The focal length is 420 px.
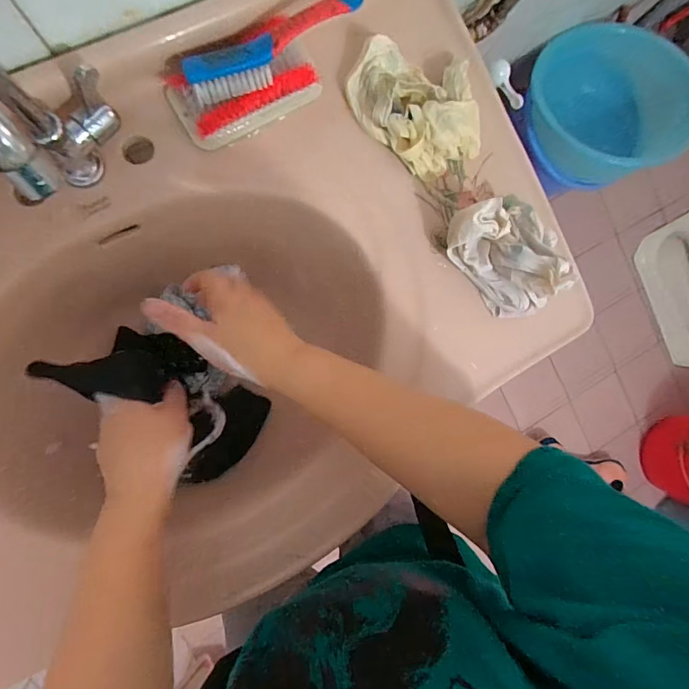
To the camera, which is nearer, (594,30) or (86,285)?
(86,285)

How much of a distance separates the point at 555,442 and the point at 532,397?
139mm

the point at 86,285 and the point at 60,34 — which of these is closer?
the point at 60,34

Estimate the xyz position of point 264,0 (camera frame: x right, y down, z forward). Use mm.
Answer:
(-68, -292, 360)

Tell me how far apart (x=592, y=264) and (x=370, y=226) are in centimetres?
110.1

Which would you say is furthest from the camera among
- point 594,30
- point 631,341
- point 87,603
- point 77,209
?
point 631,341

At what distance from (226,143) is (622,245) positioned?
1231 mm

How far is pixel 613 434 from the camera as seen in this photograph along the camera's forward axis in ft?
4.315

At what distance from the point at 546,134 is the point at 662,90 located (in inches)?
8.47

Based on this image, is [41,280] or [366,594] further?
[41,280]

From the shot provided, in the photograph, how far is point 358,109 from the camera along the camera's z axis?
40.6 centimetres

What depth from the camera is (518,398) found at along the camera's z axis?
1273 millimetres

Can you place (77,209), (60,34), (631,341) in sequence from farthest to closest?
(631,341)
(77,209)
(60,34)

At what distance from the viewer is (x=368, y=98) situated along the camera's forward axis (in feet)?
1.330

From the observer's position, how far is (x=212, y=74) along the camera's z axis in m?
0.344

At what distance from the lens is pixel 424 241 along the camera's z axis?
0.424 meters

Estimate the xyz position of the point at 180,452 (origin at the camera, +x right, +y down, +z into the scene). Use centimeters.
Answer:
(-13.0, 8.6, 33.6)

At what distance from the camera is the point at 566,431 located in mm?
1284

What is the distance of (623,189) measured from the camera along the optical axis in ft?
3.895

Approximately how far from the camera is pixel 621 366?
1286 mm

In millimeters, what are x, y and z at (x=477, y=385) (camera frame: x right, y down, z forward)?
(138, 43, 438)

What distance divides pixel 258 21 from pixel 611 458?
1455 millimetres

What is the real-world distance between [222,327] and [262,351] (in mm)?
38
